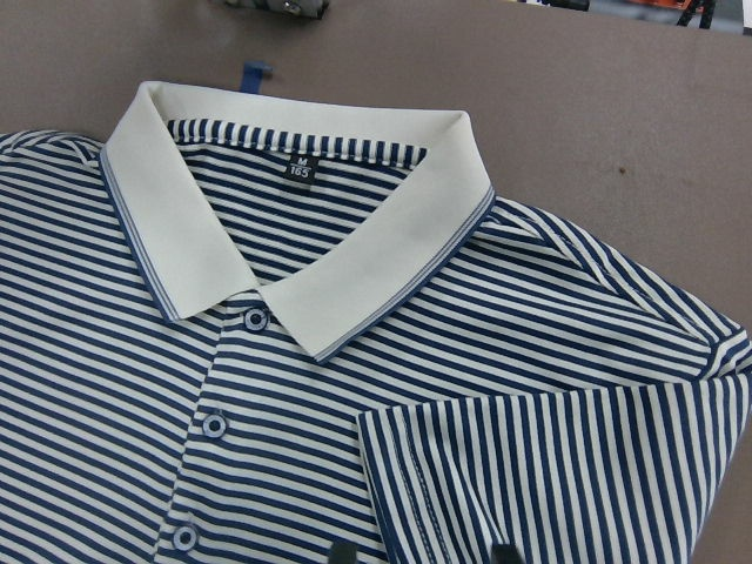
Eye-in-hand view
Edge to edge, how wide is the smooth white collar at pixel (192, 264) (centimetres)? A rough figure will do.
11 centimetres.
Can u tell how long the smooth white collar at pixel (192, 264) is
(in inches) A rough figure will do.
6 inches.
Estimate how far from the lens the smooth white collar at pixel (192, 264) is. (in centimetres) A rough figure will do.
25 centimetres.
